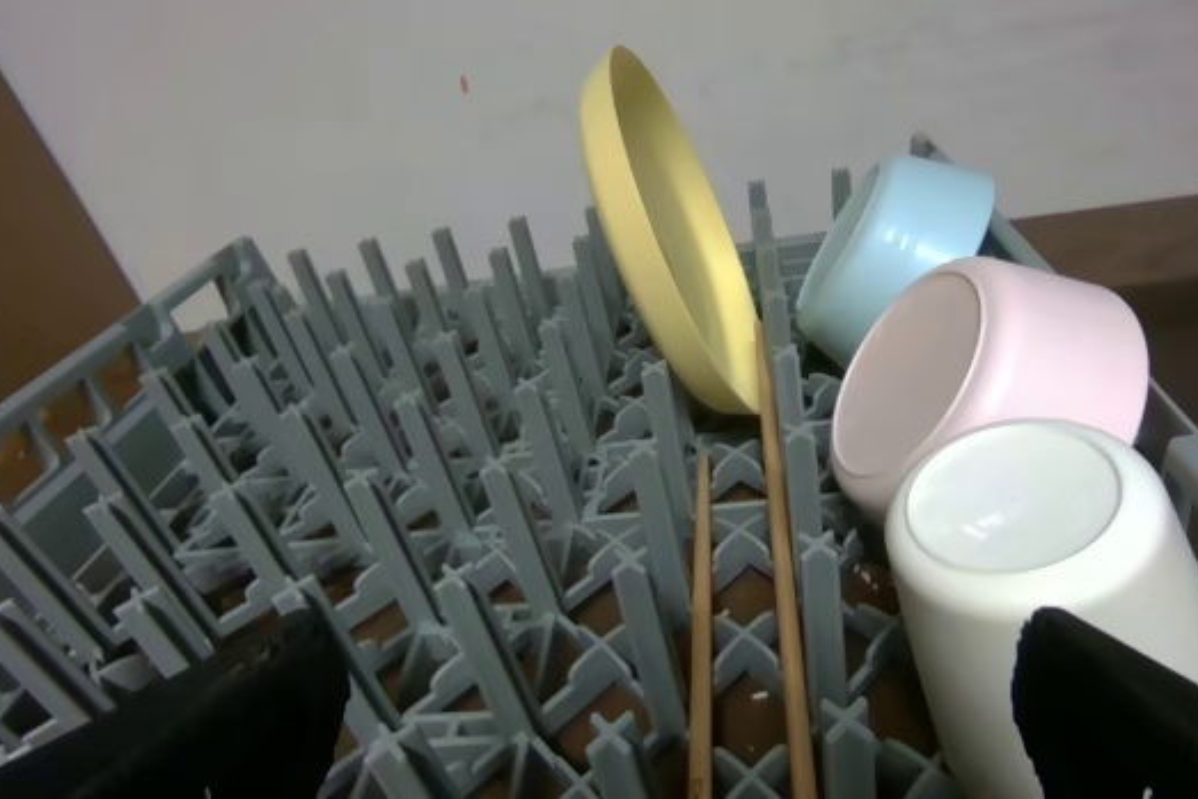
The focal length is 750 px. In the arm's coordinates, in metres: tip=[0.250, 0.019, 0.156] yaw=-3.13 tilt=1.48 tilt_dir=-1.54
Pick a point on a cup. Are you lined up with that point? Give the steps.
Cup: pixel (1054, 557)
Spot straight below the gripper: below the picture
Gap right in the picture: about 0.068 m
Gap up in the picture: about 0.038 m
Picture right, in the arm's axes = (cos(yaw), sin(yaw)) = (cos(-3.13), sin(-3.13)) = (-1.000, -0.012)
Picture up, in the arm's axes = (-sin(yaw), cos(yaw)) = (0.012, -1.000)
Move = gap right * picture right + gap up * picture up = 0.068 * (-1.000, -0.012) + 0.038 * (0.012, -1.000) = (-0.068, -0.039) m
New position = tip + move = (0.250, 0.019) + (-0.068, -0.039) = (0.182, -0.020) m
Distance to move = sqrt((-0.068)^2 + (-0.039)^2) = 0.078 m
Lined up (within 0.02 m)? 0.078 >= 0.02, so no
